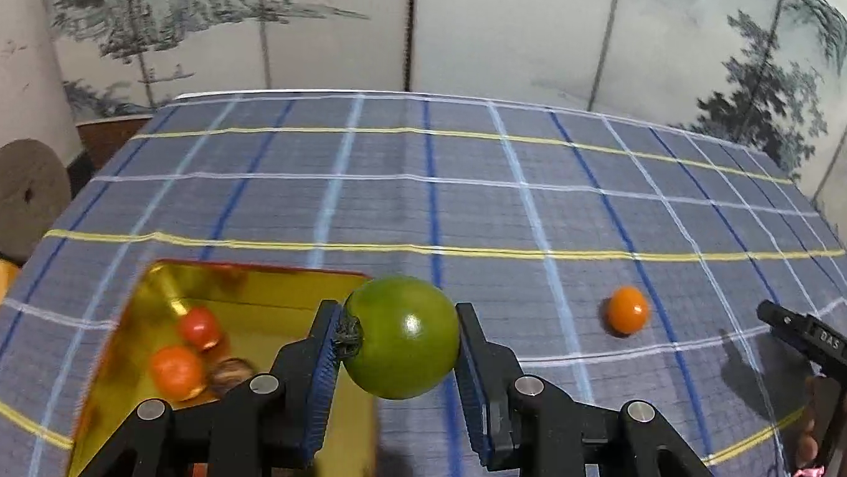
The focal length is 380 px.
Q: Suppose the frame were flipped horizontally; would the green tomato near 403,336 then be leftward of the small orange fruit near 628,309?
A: No
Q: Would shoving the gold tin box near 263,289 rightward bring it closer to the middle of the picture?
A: Yes
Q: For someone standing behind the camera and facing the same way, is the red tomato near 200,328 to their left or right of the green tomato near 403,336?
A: Left
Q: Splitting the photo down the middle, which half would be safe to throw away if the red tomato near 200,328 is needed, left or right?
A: Right
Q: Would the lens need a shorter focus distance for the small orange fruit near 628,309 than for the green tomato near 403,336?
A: No
